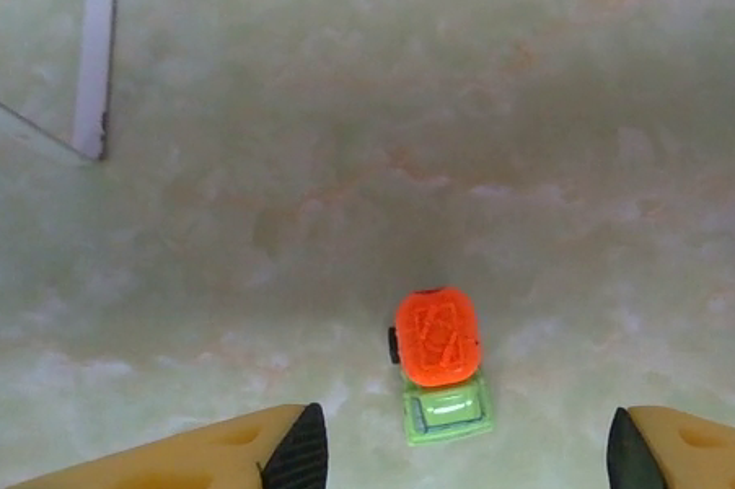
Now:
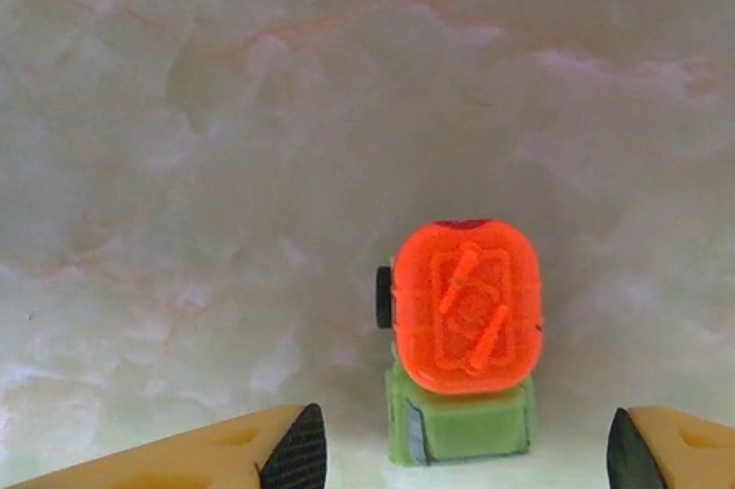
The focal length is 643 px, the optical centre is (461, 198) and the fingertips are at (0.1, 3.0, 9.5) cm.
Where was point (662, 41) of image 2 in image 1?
[545, 172]
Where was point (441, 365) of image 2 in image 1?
[425, 368]
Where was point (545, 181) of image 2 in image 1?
[484, 265]
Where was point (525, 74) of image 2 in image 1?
[465, 202]
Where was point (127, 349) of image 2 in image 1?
[243, 398]
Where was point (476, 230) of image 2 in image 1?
[437, 293]
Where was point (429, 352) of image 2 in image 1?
[417, 362]
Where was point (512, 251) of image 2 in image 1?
[457, 302]
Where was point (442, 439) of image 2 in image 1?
[432, 413]
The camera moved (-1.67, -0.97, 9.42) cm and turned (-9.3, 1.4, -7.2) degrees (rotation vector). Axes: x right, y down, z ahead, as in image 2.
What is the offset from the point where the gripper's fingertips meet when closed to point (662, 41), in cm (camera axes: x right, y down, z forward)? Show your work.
Match in image 1: (545, 172)
Lens distortion: small
Corrected for the turn = (545, 172) rotated by (9.3, -1.4, 7.2) degrees = (540, 76)
Shift in x = 540 - 662 = -122 px
Pixels from centre = 540 - 461 = 79 px
Depth = (focal length × move right - pixels from centre × move ahead) / shift = (643 × (-1.67) - 79 × 9.42) / (-122) = (-1073.81 - 744.18) / (-122) = -1817.99 / (-122) = 14.9 cm
Right of the camera = (x - centre x) × depth / focal length = (662 - 461) × 14.9 / 643 = 4.7 cm
Down from the camera = (y - centre y) × depth / focal length = (41 - 198) × 14.9 / 643 = -3.6 cm
Offset = (right, down, depth) - fingertips = (4.7, -3.6, 14.9) - (0.1, 3.0, 9.5) = (4.6, -6.6, 5.4) cm
Is that point where the fingertips would close? no
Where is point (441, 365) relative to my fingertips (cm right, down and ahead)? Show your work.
Match in image 1: (425, 368)
Lens distortion: small
Corrected for the turn = (425, 368) rotated by (9.3, -1.4, 7.2) degrees = (396, 254)
Shift in y = 254 - 365 = -111 px
Pixels from centre = 254 - 198 = 56 px
Depth = (focal length × move down - pixels from centre × move ahead) / shift = (643 × (-0.97) - 56 × 9.42) / (-111) = (-623.71 - 527.52) / (-111) = -1151.23 / (-111) = 10.4 cm
Right of the camera = (x - centre x) × depth / focal length = (441 - 461) × 10.4 / 643 = -0.3 cm
Down from the camera = (y - centre y) × depth / focal length = (365 - 198) × 10.4 / 643 = 2.7 cm
Offset = (right, down, depth) - fingertips = (-0.3, 2.7, 10.4) - (0.1, 3.0, 9.5) = (-0.4, -0.3, 0.9) cm
Is that point where the fingertips would close? maybe
